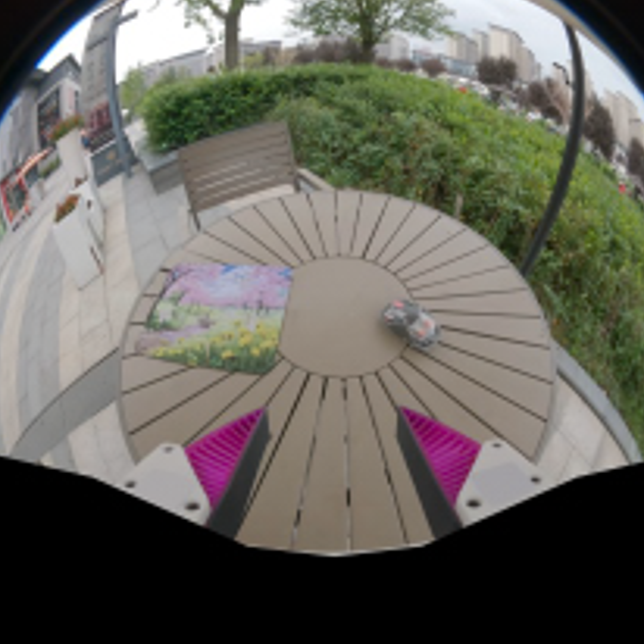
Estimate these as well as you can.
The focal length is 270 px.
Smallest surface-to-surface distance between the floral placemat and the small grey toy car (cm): 15.8 cm
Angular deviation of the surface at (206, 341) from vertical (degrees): 89 deg
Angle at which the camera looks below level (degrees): 54 deg
